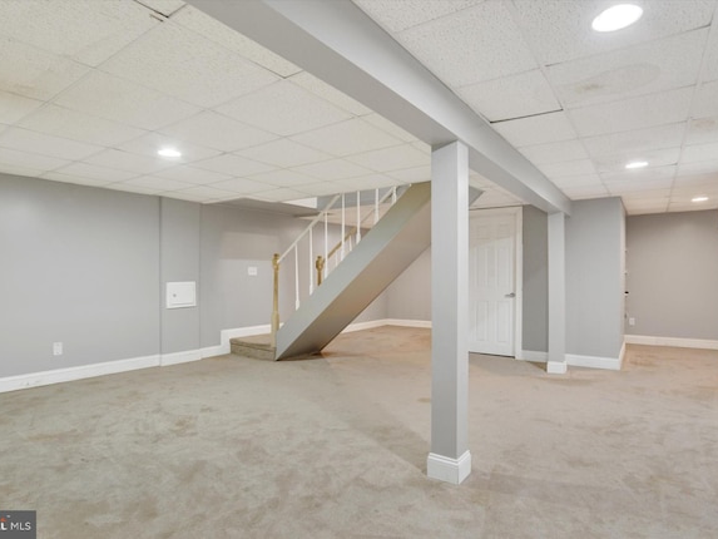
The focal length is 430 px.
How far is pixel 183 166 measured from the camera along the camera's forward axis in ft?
13.5

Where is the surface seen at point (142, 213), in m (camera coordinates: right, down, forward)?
(-2.85, -0.73, 5.59)

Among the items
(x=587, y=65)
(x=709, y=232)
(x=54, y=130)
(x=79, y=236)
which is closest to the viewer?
(x=587, y=65)

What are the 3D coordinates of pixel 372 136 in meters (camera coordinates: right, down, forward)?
(0.10, -1.00, 3.24)

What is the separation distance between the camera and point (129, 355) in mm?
5458

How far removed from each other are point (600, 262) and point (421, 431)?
12.6ft

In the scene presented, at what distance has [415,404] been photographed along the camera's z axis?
4111mm

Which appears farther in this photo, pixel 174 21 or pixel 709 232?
pixel 709 232

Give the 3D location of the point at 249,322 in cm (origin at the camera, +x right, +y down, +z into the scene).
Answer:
(-181, 88, 708)

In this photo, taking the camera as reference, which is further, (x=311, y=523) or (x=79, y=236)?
(x=79, y=236)

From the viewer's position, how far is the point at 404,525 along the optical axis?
83.9 inches

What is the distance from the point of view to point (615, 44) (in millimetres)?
1920

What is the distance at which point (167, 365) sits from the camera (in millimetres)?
5759

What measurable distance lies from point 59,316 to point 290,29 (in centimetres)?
485

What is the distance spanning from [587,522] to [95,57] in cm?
334

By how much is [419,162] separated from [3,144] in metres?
3.49

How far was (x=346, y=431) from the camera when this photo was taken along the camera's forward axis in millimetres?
3393

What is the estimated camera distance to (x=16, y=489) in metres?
2.45

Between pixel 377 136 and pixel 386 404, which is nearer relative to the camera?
pixel 377 136

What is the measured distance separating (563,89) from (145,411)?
13.4 ft

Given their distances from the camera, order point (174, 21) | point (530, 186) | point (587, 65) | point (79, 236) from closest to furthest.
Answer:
point (174, 21) < point (587, 65) < point (530, 186) < point (79, 236)

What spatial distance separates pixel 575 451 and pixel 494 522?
47.1 inches

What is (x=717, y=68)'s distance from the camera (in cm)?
216
